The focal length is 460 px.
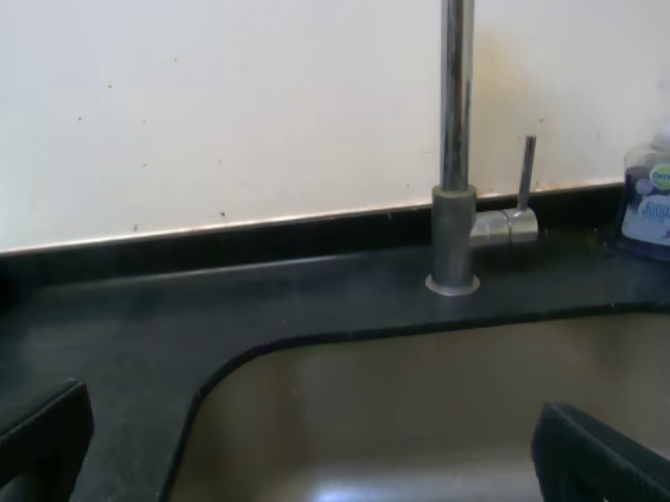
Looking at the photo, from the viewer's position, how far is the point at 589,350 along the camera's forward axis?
36.3cm

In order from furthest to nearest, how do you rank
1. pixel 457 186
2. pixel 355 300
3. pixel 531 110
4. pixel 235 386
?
pixel 531 110 → pixel 355 300 → pixel 457 186 → pixel 235 386

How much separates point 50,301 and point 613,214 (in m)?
0.595

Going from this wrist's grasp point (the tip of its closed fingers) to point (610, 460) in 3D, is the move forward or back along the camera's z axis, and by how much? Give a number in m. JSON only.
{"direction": "back", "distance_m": 0.020}

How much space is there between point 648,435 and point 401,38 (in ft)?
1.250

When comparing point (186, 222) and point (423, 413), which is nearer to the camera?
point (423, 413)

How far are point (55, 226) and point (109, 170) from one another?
0.308 feet

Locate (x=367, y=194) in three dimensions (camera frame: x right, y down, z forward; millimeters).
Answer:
(33, -59, 483)

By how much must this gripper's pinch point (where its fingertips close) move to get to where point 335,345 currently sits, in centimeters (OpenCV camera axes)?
(0.5, 3.9, 26.6)

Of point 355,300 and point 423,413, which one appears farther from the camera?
point 355,300

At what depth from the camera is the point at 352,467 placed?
0.346 m

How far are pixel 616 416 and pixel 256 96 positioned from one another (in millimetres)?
409

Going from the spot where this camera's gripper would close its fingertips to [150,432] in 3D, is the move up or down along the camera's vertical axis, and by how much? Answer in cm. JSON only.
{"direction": "down", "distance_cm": 8.5}

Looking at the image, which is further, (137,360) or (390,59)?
(390,59)

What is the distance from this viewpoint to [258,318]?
1.303 ft

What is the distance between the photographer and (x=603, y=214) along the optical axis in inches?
19.01

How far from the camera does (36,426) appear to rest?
0.252 feet

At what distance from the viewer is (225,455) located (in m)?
0.324

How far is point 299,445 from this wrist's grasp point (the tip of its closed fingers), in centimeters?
27.8

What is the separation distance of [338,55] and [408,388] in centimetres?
30.4

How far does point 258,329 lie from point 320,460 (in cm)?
11.4

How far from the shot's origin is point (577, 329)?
1.195 ft

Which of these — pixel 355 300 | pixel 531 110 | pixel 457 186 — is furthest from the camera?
pixel 531 110

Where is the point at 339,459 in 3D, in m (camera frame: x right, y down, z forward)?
(0.003, 0.160, 0.348)

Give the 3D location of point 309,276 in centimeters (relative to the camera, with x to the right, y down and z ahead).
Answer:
(-2.6, 2.6, 45.1)

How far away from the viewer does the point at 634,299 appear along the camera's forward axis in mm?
372

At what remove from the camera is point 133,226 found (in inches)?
19.08
